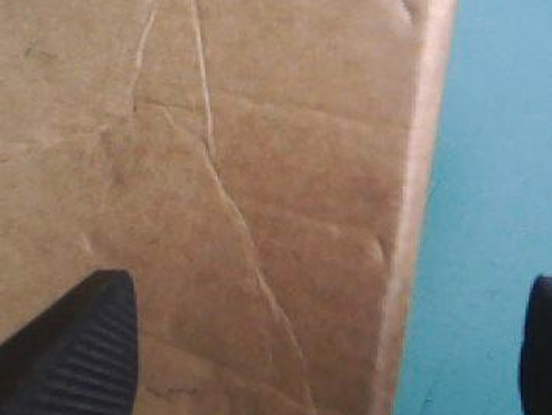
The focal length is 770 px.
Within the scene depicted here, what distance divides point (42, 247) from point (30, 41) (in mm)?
42

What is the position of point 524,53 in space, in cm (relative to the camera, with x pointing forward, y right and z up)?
(21.0, 7.0, 4.3)

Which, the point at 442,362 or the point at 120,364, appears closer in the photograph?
the point at 120,364

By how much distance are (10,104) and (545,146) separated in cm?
14.2

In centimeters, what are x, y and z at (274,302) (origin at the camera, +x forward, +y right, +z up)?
(13.2, 0.0, -1.6)

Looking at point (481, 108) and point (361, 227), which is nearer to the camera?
point (361, 227)

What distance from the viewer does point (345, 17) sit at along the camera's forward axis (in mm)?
121

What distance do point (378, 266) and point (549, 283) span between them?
0.026 m

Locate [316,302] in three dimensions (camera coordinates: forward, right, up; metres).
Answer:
(0.128, 0.007, -0.015)

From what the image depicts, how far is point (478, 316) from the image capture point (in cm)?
22.6

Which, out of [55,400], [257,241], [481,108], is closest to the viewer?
[55,400]

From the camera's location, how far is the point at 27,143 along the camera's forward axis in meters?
0.159

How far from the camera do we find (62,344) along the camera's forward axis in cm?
9.7

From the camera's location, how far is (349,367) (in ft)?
0.413

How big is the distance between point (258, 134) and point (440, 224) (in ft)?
0.344

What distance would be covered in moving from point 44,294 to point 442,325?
0.118 metres

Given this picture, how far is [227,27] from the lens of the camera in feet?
0.433

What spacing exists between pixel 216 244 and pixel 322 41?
4.0 centimetres

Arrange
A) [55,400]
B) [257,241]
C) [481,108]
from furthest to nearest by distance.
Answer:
[481,108]
[257,241]
[55,400]

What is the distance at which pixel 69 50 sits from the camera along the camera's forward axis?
151 mm

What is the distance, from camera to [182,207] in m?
0.139

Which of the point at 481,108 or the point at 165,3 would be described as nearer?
the point at 165,3

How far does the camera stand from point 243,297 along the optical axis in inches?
5.30
